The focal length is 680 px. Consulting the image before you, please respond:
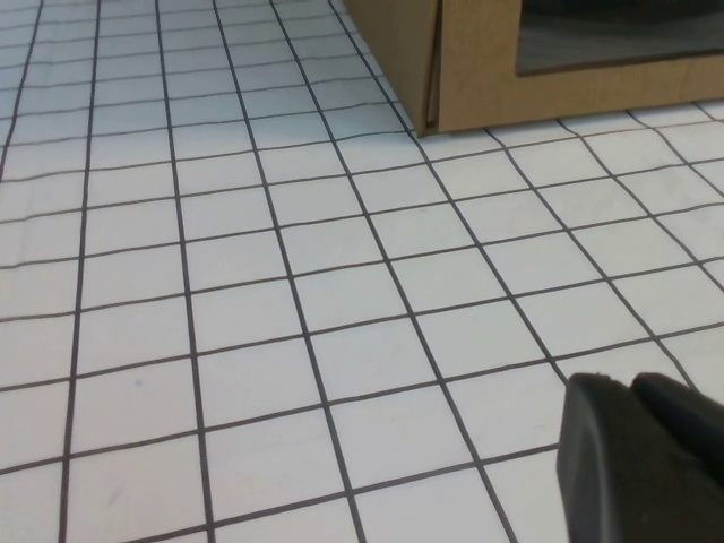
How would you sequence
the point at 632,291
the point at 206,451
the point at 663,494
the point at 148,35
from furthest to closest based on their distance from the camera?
the point at 148,35
the point at 632,291
the point at 206,451
the point at 663,494

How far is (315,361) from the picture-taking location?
0.28 m

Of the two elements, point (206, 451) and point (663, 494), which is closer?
point (663, 494)

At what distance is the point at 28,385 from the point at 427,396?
15.7cm

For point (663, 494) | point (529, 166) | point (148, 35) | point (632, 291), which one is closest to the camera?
point (663, 494)

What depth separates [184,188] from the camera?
376mm

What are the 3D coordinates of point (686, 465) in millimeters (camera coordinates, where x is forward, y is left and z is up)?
(85, -41, -23)

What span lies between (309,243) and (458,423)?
0.409 feet

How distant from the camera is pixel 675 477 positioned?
8.1cm

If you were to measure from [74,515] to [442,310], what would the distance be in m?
0.17

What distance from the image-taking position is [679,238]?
1.144 ft

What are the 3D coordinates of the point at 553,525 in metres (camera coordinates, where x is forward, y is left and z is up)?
(0.230, -0.066, -0.082)

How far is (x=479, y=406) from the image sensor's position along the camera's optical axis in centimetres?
26.8

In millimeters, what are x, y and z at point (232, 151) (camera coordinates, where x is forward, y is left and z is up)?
(406, 72, 77)

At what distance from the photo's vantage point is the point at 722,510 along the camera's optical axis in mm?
74

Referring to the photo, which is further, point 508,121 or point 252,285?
point 508,121

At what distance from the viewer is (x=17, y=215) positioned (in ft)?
1.17

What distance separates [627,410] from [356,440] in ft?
0.55

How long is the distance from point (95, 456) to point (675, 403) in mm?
208

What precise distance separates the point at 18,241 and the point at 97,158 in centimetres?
7.8

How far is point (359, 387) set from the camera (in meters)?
0.27

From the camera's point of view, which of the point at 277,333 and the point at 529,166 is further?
the point at 529,166

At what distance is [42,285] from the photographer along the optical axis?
315mm
